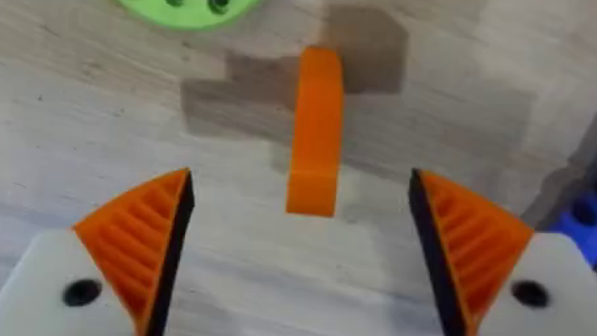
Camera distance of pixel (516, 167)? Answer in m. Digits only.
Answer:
0.275
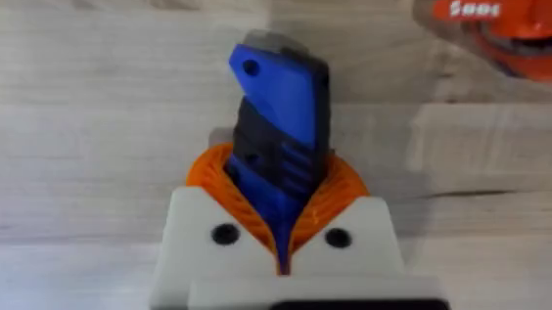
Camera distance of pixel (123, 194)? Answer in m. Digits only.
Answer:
0.205
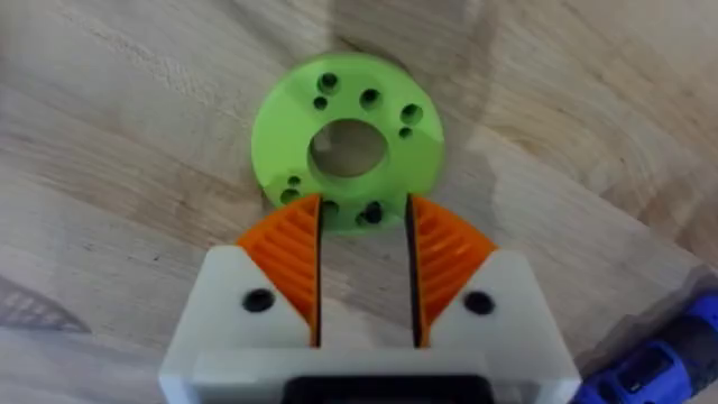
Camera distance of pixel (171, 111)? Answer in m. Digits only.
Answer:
0.192
